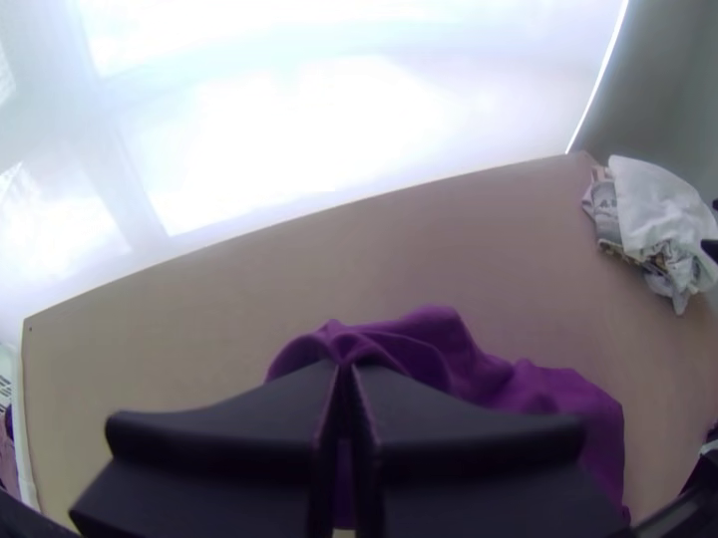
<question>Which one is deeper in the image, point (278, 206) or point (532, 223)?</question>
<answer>Point (278, 206) lies farther out.</answer>
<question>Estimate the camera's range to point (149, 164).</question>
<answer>I'd say 54.0 centimetres.</answer>
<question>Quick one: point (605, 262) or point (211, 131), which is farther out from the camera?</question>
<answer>Probably point (211, 131).</answer>
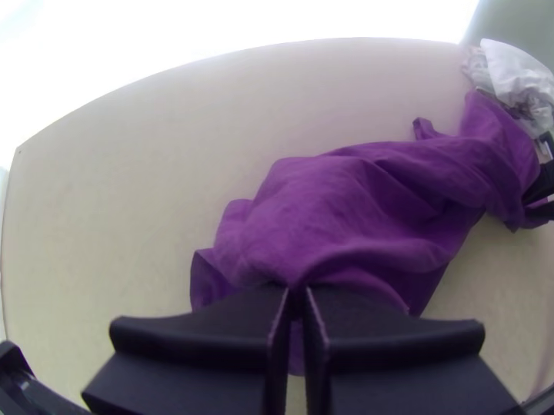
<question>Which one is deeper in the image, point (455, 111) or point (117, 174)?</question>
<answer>Point (455, 111) lies farther out.</answer>
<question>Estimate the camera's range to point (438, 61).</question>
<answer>I'd say 47.3 centimetres.</answer>
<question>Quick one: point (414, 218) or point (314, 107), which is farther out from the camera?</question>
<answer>Probably point (314, 107).</answer>
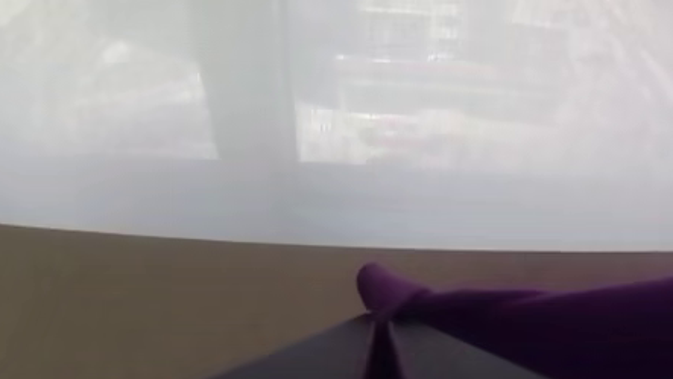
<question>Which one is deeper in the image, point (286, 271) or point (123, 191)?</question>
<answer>Point (123, 191) lies farther out.</answer>
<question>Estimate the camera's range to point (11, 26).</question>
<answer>I'd say 42.2 centimetres.</answer>
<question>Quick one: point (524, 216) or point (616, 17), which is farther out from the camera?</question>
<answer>Probably point (524, 216).</answer>
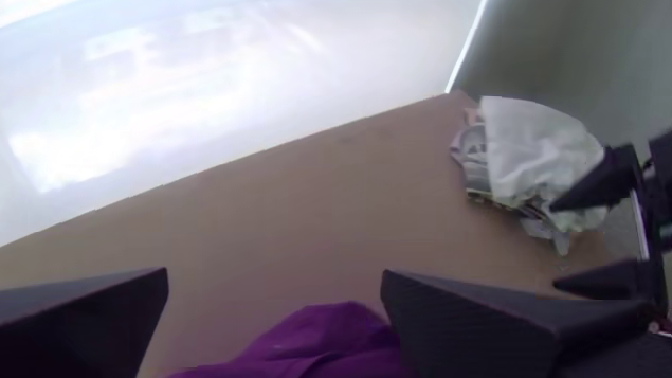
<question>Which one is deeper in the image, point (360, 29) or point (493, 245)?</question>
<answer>Point (360, 29) lies farther out.</answer>
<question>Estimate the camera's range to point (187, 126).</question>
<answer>I'd say 73.9 centimetres.</answer>
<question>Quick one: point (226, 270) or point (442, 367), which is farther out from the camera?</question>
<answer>Probably point (226, 270).</answer>
